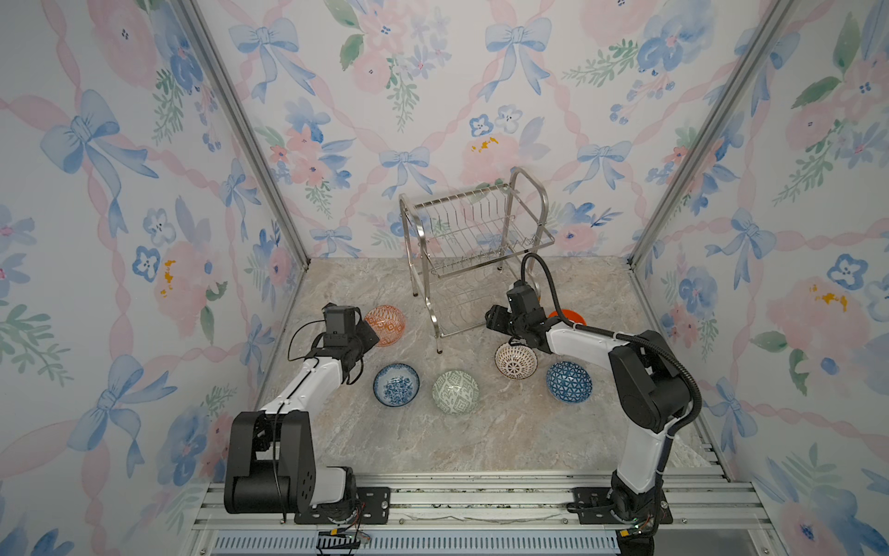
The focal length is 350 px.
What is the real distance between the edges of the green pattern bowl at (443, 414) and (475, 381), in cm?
11.5
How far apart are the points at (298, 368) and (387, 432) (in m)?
0.321
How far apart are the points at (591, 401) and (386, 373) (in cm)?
54.4
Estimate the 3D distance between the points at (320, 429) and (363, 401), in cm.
12.1
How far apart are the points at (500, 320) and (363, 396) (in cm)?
41.5
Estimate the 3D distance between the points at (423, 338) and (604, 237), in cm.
71.0
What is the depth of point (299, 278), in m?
1.241
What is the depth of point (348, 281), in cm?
116.7
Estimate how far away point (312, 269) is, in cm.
121.3
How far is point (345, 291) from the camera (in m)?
1.142
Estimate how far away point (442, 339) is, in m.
0.942
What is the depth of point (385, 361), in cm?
98.5
